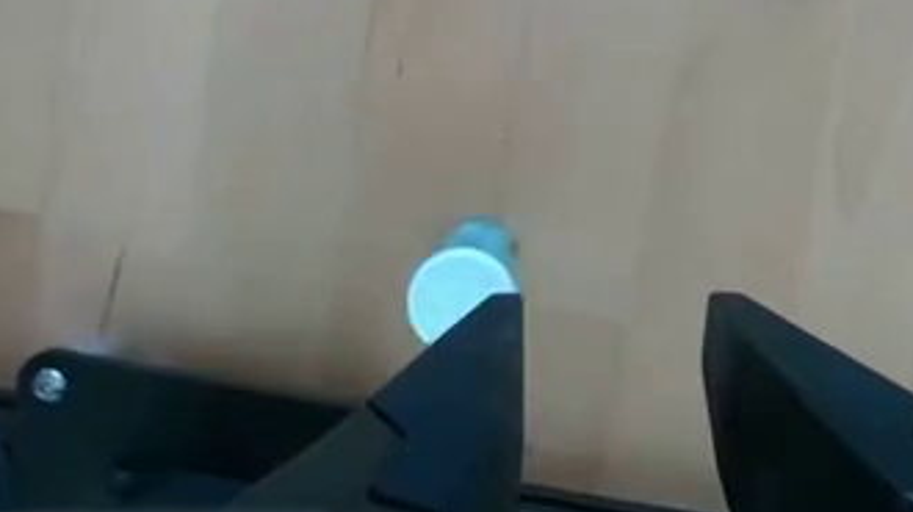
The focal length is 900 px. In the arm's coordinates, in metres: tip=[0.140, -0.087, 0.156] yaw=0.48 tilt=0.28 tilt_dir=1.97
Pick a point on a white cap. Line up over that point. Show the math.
White cap: at (460, 275)
Spot straight below the gripper: (550, 209)
Error right in the picture ≈ -0.026 m
Error up in the picture ≈ -0.010 m
Picture right, in the arm's axes = (cos(yaw), sin(yaw)) = (cos(0.48), sin(0.48)) = (0.887, 0.462)
Picture up, in the arm's axes = (-sin(yaw), cos(yaw)) = (-0.462, 0.887)
Move = error right × picture right + error up × picture up = -0.026 × (0.887, 0.462) + (-0.010) × (-0.462, 0.887) = (-0.018, -0.021) m
Target = tip + move = (0.140, -0.087) + (-0.018, -0.021) = (0.122, -0.108) m
Length of the move = √((-0.018)² + (-0.021)²) = 0.028 m
Lined up before the move (within 0.02 m)? 0.028 ≥ 0.02, so no
